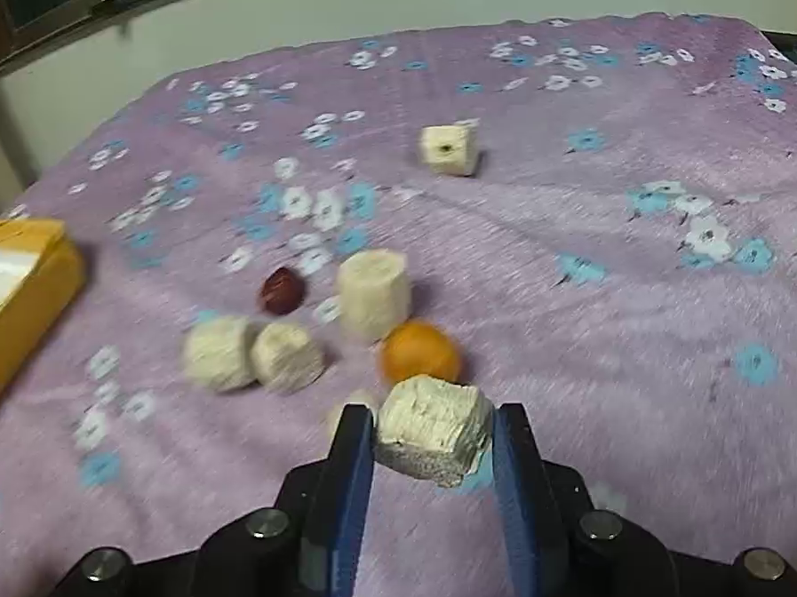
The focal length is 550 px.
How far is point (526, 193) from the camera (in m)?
0.298
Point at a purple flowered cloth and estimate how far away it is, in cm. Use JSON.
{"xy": [778, 330], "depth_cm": 20.5}
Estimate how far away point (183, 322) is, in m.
0.275
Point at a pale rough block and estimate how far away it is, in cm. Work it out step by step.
Location: (433, 426)
Opposite edges: (380, 412), (483, 444)
Apparent span = sqrt((483 - 380)^2 + (444 - 412)^2) = 108 px
Physical span ≈ 2.3 cm
Depth = focal length * physical span / apparent span = 550 * 2.3 / 108 = 11.7 cm
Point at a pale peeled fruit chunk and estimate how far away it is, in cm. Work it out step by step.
Location: (373, 282)
Opposite edges: (339, 300), (410, 292)
Apparent span = sqrt((410 - 339)^2 + (300 - 292)^2) = 71 px
Physical span ≈ 3.1 cm
Depth = focal length * physical span / apparent span = 550 * 3.1 / 71 = 24.0 cm
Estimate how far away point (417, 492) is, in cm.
18.5
